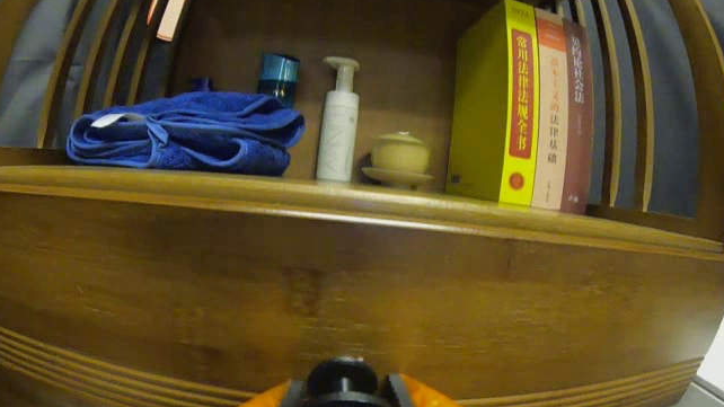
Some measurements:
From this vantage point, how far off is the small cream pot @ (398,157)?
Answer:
Roughly 466 mm from the viewpoint.
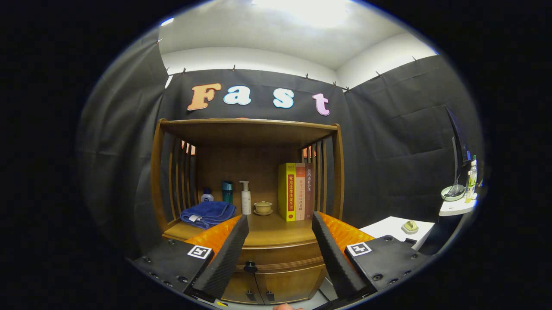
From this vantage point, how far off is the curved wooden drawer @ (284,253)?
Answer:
Roughly 334 mm from the viewpoint.
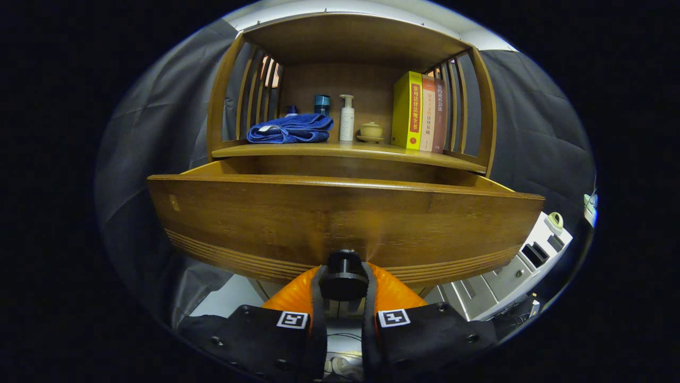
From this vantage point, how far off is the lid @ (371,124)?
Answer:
Roughly 529 mm from the viewpoint.
